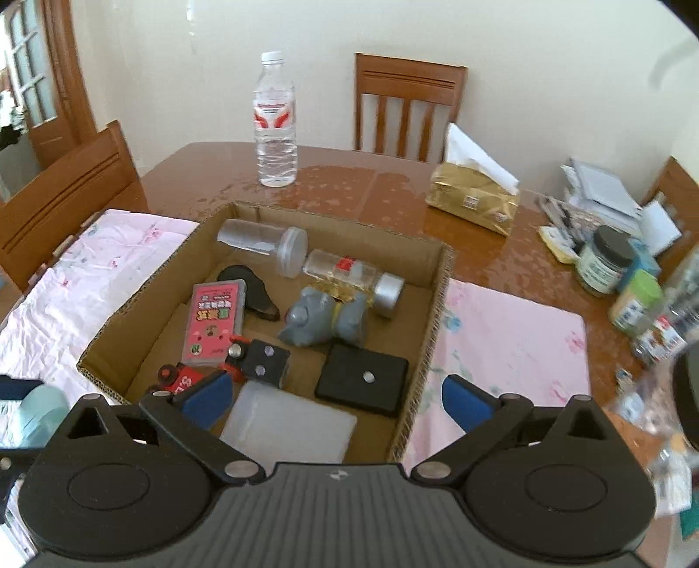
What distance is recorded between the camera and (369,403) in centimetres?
23.9

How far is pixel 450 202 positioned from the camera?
43.4 centimetres

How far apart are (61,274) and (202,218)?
255mm

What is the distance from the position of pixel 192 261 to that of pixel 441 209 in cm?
34.7

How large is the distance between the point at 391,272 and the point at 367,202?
0.571ft

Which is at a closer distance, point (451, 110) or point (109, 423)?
point (109, 423)

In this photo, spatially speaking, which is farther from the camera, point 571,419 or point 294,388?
point 294,388

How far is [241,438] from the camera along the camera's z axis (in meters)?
0.195

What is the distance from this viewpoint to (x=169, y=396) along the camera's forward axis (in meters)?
0.089

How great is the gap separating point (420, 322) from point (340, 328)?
0.088 meters

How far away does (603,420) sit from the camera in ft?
0.203

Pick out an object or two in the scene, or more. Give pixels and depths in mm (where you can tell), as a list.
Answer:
- table [385,184]: 504 mm
- cardboard box [430,306]
- tissue pack [474,197]: 408 mm
- water bottle [275,122]
- cloth [503,345]: 301 mm

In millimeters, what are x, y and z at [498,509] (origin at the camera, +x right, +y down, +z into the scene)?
(27, 35, 41)

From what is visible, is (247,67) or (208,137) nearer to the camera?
(247,67)

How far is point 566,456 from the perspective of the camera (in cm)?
5.1

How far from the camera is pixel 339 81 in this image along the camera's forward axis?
102.3cm

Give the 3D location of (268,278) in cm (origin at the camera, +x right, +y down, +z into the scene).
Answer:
(-7.5, -2.4, 34.7)

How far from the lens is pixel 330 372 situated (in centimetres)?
25.5
